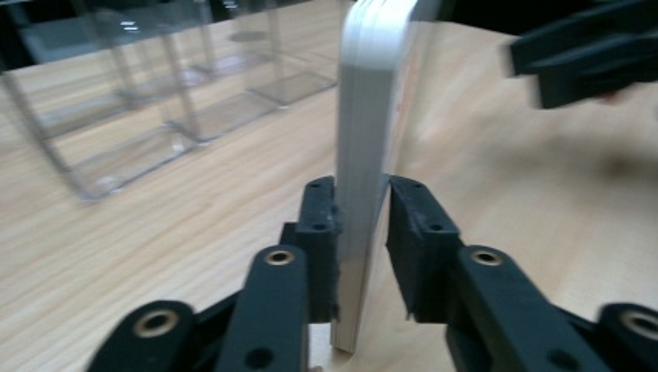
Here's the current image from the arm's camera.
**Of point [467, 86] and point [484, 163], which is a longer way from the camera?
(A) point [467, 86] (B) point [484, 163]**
A

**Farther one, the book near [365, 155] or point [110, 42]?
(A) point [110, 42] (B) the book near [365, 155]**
A

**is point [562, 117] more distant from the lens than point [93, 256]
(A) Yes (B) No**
A

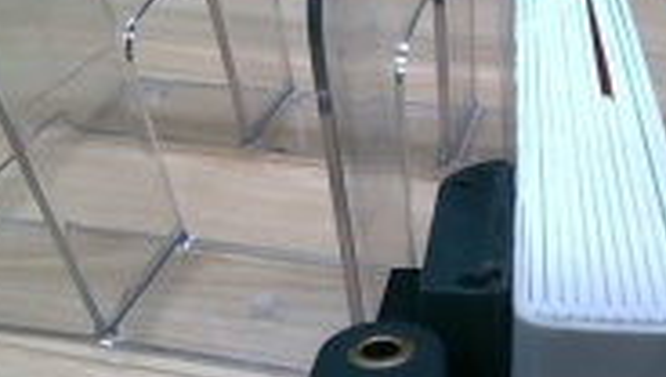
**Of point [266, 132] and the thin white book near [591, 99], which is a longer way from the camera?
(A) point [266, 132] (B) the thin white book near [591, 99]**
A

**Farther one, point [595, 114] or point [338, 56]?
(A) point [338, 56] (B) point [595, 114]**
A

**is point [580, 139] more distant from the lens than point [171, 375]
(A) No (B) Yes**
A

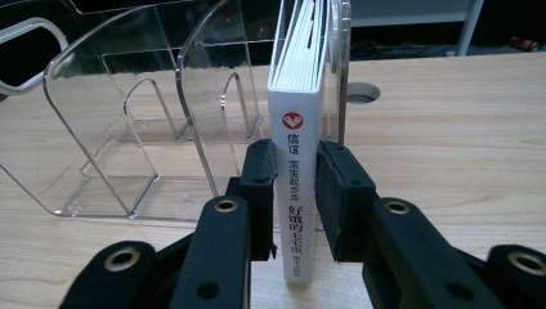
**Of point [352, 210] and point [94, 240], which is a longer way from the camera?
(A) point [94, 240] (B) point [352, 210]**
A

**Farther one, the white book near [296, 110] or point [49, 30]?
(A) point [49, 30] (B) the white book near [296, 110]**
A

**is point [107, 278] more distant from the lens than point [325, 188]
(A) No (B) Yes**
A

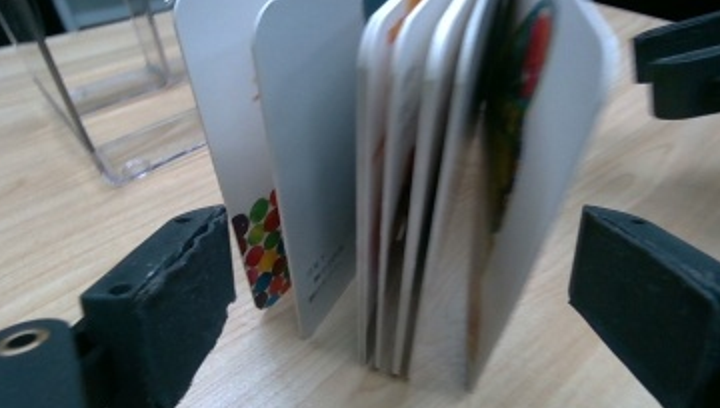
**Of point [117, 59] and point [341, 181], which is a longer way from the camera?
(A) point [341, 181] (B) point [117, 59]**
B

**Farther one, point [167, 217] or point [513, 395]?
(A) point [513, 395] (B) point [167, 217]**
B

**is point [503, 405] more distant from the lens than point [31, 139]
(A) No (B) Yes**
A

